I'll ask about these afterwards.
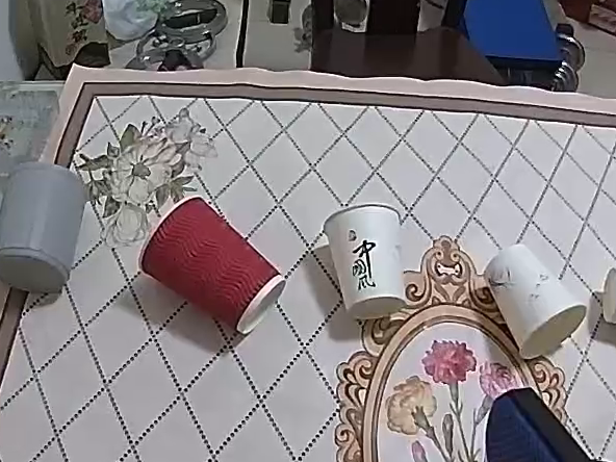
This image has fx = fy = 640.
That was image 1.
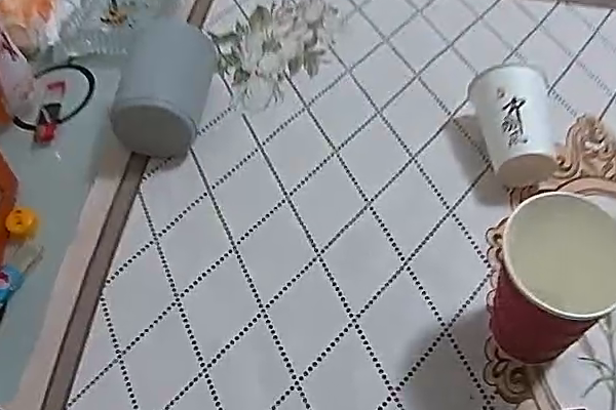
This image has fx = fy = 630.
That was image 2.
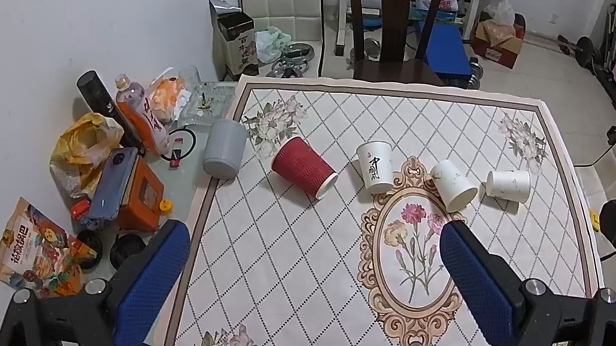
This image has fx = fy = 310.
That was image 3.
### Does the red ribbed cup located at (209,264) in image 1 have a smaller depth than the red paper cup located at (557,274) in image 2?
No.

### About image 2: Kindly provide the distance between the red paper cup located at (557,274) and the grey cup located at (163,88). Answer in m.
0.341 meters.

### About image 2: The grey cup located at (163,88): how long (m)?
0.128 meters.

